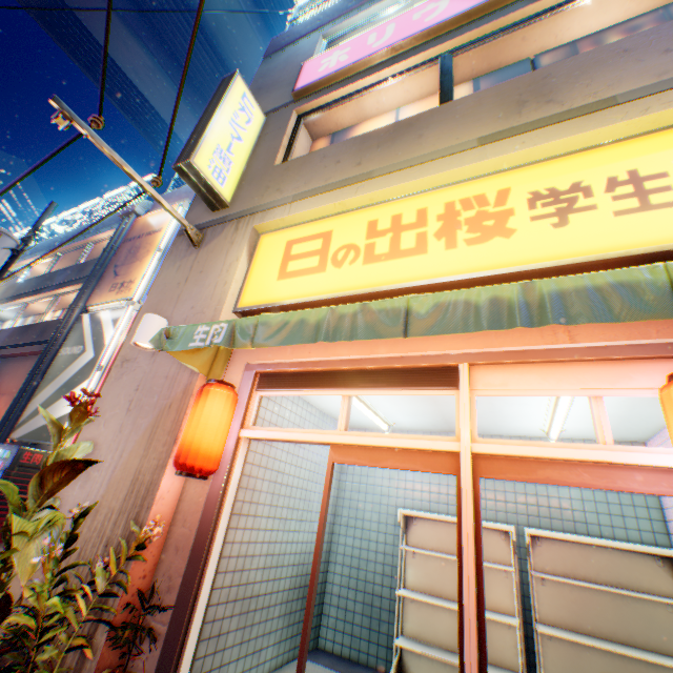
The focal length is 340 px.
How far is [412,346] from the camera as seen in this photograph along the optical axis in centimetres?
326

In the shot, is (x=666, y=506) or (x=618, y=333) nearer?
(x=618, y=333)

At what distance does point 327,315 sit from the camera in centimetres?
254

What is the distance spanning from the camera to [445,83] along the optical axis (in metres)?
4.86

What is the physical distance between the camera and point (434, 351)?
10.3 feet

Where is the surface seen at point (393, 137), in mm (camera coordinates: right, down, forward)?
(778, -2706, 4570)

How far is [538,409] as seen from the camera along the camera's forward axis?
13.4 ft

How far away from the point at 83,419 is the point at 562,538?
5.78 meters

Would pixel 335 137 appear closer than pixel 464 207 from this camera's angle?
No

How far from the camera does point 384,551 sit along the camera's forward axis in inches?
207

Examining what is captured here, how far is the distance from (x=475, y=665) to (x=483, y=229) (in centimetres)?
339

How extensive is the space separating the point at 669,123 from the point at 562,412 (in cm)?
291

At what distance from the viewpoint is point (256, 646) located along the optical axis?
3889mm

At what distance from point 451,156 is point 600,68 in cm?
167

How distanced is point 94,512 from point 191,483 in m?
1.10

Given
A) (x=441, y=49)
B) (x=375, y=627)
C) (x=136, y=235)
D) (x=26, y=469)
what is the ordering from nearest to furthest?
(x=375, y=627), (x=441, y=49), (x=26, y=469), (x=136, y=235)

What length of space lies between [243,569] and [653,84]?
6.47 metres

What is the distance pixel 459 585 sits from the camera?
7.61 ft

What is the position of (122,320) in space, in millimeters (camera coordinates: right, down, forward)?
(-6687, -509, 10516)

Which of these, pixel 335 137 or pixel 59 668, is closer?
pixel 59 668

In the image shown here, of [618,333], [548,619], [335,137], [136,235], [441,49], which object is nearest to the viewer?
[618,333]

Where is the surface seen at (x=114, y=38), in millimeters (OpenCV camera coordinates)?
(-13054, -17497, 19750)

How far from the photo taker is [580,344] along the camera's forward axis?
2658mm
